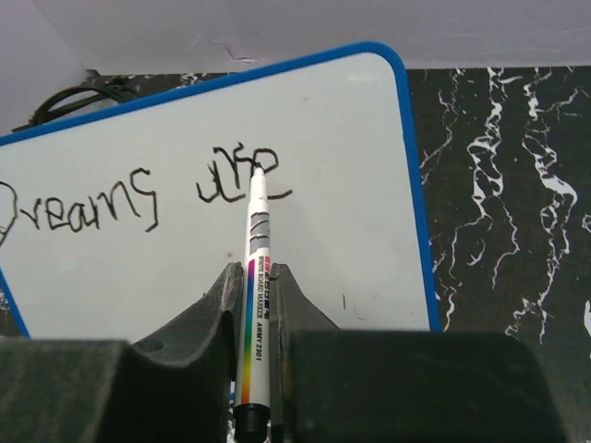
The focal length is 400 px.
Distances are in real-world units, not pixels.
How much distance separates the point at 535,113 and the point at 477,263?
18.9 centimetres

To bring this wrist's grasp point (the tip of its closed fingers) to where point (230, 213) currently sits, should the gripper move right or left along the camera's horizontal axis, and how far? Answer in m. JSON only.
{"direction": "left", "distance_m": 0.025}

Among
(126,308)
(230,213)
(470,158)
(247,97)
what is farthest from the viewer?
(470,158)

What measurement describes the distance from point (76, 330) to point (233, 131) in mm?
189

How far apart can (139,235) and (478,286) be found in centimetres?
25.1

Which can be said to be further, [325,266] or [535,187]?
[535,187]

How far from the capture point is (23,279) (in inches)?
10.94

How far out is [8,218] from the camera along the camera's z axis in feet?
0.871

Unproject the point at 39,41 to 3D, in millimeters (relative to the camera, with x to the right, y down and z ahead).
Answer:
(-475, -333, 718)

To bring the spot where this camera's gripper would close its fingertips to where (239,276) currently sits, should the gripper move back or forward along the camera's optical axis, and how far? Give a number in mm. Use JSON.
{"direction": "back", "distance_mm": 22}

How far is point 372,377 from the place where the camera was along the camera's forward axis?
1.27 inches

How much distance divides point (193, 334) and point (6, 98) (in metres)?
0.816

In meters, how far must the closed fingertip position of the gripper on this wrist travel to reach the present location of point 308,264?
0.094

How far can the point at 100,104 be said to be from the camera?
1.892 feet

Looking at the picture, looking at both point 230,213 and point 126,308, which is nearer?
point 230,213

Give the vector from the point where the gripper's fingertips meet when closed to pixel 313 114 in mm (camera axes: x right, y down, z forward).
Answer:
(24, -76, 67)

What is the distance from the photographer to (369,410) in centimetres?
3.1

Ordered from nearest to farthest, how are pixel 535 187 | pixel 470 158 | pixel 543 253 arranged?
pixel 543 253
pixel 535 187
pixel 470 158

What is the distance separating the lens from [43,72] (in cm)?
73.6

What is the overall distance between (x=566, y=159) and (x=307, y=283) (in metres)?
0.279

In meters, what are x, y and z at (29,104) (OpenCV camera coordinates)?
(-0.495, -0.217, 0.719)

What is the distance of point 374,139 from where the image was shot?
0.702 ft

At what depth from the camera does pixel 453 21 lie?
0.459m

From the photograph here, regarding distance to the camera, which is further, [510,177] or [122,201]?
[510,177]

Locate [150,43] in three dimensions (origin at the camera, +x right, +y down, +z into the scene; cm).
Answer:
(-25.1, -30.9, 68.4)

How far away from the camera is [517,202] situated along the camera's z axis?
34.9cm

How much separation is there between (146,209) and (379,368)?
237 millimetres
